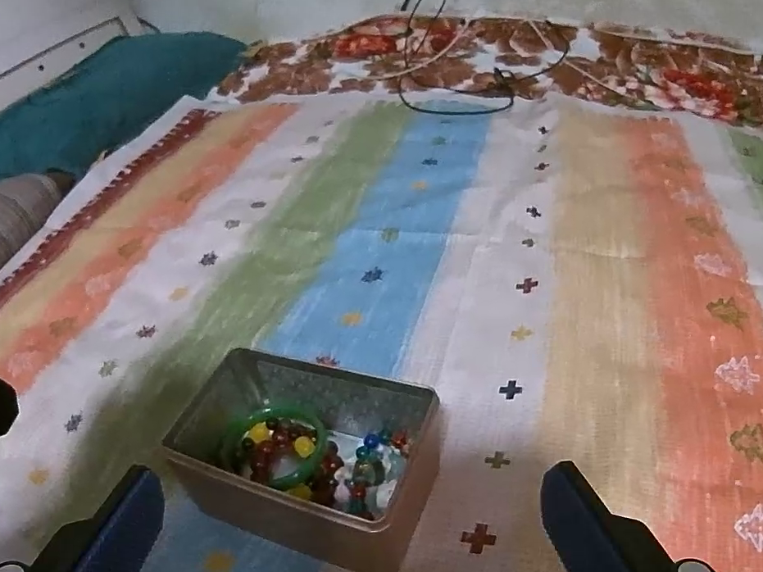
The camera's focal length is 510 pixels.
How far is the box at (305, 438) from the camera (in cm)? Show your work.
Actual size ≈ 10.9 cm
Opposite edges: (270, 539), (331, 368)
Size in pixels = √((331 - 270)² + (539 - 368)²) = 182 px
Depth = focal length · actual size / size in pixels = 510 · 10.9 / 182 = 30.5 cm
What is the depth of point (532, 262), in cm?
43.6
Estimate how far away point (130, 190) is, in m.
0.709
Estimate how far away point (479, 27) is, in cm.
88.4
